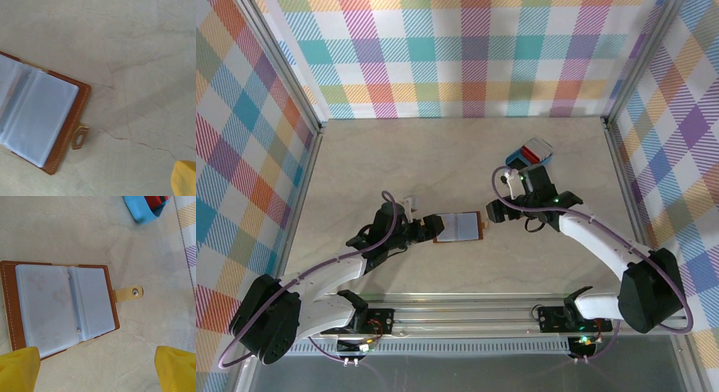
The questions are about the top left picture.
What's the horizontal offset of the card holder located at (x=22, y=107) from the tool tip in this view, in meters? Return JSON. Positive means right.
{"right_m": -0.067}
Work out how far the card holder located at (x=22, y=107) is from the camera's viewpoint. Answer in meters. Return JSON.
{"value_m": 0.242}
